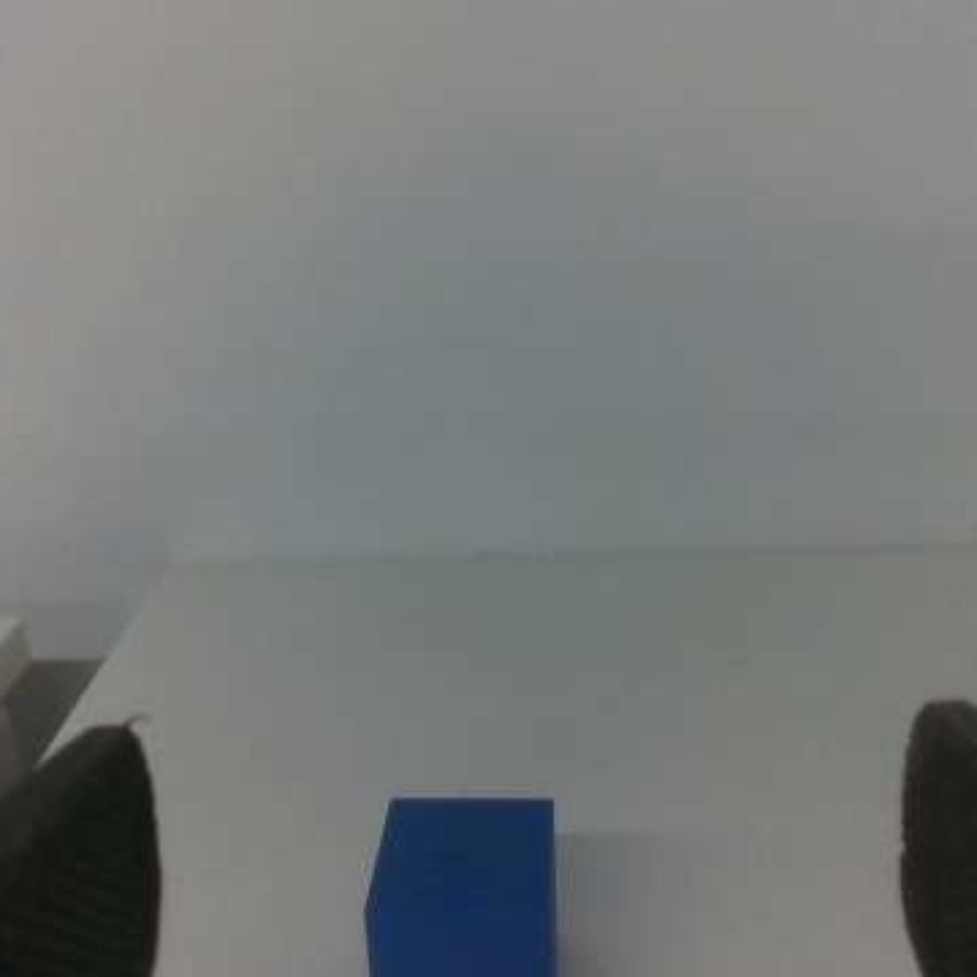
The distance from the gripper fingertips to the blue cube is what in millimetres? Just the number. 240
